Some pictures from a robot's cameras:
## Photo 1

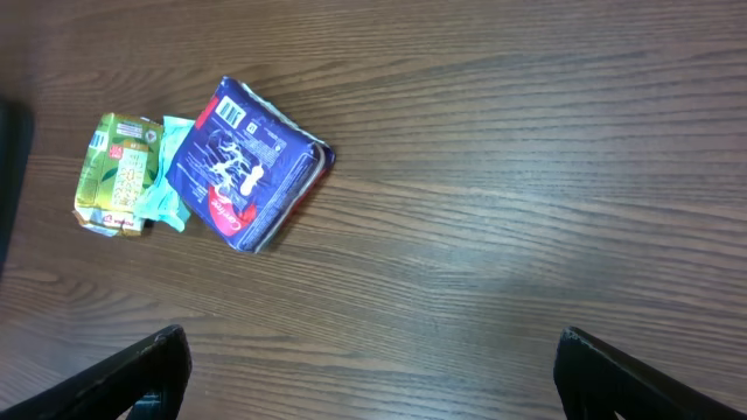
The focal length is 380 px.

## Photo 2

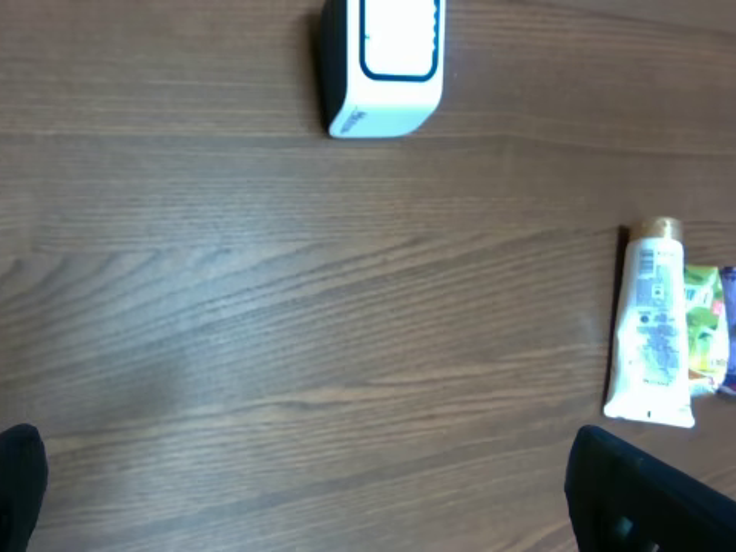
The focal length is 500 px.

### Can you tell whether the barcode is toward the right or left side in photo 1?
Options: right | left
left

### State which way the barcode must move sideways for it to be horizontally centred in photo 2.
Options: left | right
left

